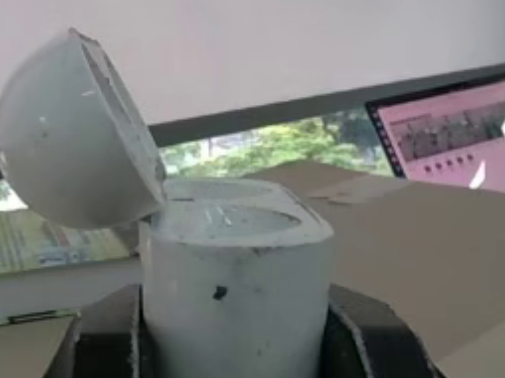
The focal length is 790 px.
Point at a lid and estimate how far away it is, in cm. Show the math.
Location: (78, 156)
Opposite edges: (27, 59), (114, 226)
Apparent span = √((114 − 27)² + (226 − 59)²) = 188 px
True span ≈ 2.0 cm
Distance = focal length × true span / apparent span = 790 × 2.0 / 188 = 8.4 cm
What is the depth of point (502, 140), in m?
1.117
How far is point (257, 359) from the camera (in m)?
0.079
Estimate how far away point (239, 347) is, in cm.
7.9
